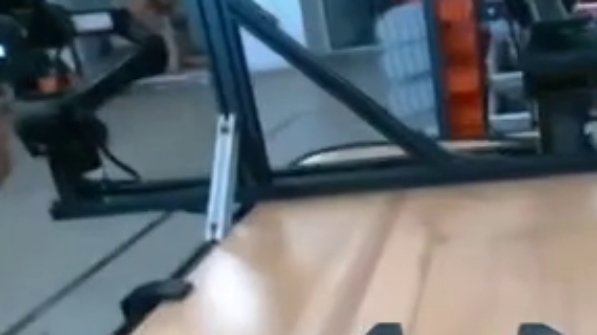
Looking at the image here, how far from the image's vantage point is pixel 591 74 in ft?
2.184

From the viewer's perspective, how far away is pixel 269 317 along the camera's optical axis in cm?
52.0

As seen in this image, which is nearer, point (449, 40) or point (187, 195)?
point (187, 195)

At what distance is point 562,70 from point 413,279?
0.290 m

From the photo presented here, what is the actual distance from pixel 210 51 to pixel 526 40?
33.5cm

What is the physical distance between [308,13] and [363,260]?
4410mm

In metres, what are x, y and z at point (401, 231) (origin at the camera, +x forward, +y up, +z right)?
(0.634, -0.060, 0.098)

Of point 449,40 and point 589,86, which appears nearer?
point 589,86

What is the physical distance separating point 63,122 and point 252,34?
0.259 meters

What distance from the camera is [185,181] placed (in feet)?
2.814

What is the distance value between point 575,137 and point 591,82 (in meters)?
0.058

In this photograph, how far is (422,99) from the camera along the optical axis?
268.8cm

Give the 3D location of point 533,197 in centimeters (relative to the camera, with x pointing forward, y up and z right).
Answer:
(64.2, -2.9, 23.0)

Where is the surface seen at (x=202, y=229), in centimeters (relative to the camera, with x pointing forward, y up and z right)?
(76.7, -6.9, -10.4)

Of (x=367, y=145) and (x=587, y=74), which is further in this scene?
(x=367, y=145)

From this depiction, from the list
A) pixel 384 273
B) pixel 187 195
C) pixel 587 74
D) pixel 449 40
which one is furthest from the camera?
pixel 449 40

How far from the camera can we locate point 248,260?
64.2 cm

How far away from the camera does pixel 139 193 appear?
85.9cm

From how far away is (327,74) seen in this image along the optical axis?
0.744 meters

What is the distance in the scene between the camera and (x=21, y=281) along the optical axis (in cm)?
287.3

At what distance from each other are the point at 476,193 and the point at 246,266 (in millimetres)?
247

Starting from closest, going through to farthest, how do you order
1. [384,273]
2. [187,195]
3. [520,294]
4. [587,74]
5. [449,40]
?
[520,294]
[384,273]
[587,74]
[187,195]
[449,40]

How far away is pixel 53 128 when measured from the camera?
0.850 meters
